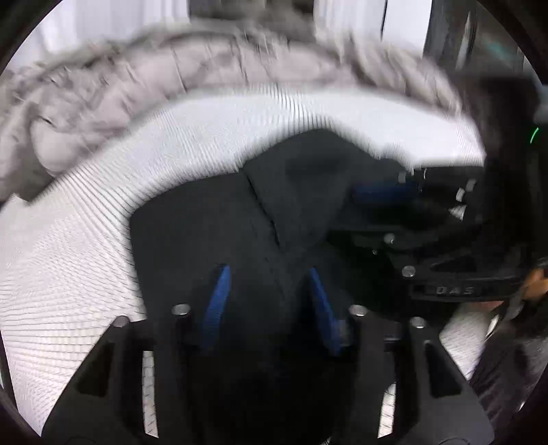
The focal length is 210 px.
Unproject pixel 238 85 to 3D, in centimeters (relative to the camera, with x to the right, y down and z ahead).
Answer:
(-8.6, -38.8, 52.7)

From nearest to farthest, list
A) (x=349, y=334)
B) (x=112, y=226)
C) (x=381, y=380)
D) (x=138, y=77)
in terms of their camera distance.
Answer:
(x=381, y=380)
(x=349, y=334)
(x=112, y=226)
(x=138, y=77)

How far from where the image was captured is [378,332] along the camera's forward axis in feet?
0.206

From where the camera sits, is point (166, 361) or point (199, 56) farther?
point (199, 56)

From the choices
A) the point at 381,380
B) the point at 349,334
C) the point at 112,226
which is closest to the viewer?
the point at 381,380

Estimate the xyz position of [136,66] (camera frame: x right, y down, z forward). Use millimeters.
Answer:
(-393, -452, 419)

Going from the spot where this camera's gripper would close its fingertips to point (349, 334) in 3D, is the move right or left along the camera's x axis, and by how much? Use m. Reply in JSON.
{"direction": "right", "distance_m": 0.031}

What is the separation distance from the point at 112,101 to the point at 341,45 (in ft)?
2.429

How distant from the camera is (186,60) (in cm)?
46.3

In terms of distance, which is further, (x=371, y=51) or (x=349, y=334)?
(x=371, y=51)

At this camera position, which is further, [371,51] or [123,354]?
[371,51]

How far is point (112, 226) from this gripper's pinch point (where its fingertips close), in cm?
22.4

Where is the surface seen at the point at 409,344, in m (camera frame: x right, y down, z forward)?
(0.052, 0.046, 0.054)

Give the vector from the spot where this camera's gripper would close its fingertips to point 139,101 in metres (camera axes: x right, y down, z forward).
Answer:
(-0.329, -0.334, 0.279)

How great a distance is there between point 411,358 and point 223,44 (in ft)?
2.546

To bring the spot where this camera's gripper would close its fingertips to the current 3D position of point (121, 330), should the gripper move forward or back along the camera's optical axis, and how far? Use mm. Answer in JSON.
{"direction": "back", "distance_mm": 71}

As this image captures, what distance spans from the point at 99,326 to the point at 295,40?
2.859 feet

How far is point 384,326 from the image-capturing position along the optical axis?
68mm

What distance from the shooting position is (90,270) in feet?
0.597

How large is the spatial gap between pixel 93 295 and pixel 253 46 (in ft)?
2.479

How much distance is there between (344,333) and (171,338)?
0.063m

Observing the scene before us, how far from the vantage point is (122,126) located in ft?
1.280

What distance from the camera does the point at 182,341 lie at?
62 millimetres

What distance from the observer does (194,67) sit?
479 millimetres

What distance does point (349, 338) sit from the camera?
66 mm

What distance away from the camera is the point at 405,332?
0.062 metres

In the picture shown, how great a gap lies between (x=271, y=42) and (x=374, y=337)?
78.9 cm
